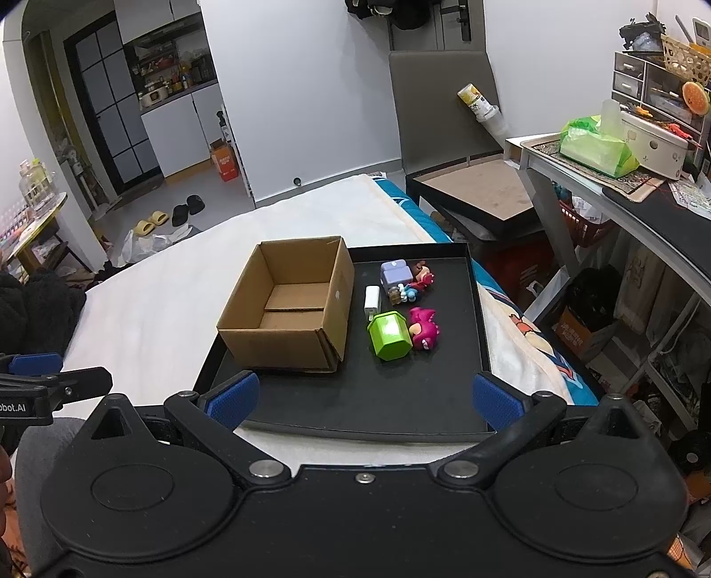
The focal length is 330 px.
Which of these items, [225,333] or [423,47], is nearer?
[225,333]

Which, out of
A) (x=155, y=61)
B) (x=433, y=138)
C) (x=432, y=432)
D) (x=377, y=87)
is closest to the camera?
(x=432, y=432)

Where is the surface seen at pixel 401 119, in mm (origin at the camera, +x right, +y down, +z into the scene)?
(108, -516, 885)

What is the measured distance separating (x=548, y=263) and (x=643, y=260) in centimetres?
36.5

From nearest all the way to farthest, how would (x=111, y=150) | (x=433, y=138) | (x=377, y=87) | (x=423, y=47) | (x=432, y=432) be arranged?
(x=432, y=432)
(x=433, y=138)
(x=423, y=47)
(x=377, y=87)
(x=111, y=150)

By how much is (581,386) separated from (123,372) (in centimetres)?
78.2

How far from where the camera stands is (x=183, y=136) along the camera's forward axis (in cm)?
227.2

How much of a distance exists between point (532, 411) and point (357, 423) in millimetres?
354

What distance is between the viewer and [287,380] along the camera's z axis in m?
0.455

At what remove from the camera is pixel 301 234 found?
0.729 m

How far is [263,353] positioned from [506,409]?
37.7 cm

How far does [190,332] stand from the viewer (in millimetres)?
559

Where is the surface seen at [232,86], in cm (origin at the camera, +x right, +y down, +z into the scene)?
(-64.7, -101.5, 129.4)

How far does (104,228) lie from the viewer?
215.9 centimetres

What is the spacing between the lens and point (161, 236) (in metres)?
1.338

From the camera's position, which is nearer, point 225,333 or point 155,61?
point 225,333

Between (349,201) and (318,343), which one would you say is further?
(349,201)

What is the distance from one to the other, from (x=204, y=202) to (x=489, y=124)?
1.872 m

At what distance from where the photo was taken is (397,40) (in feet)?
4.364

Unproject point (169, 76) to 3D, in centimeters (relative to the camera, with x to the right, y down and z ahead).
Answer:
(-176.3, -195.6, 211.8)

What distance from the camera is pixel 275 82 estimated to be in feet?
4.488

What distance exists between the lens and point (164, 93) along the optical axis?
2008mm

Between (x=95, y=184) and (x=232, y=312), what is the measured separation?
338.7 centimetres
